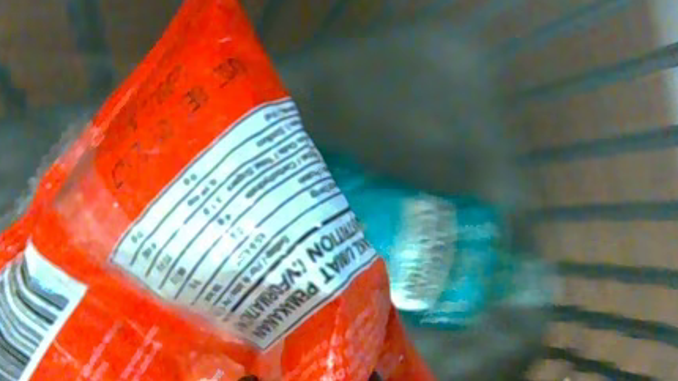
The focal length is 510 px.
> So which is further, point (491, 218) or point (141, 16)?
point (491, 218)
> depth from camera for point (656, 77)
9 inches
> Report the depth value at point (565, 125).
11 inches
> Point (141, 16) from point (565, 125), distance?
9 inches
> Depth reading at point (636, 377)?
11 inches
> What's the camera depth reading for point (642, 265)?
11 inches
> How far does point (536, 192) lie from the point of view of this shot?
13 inches
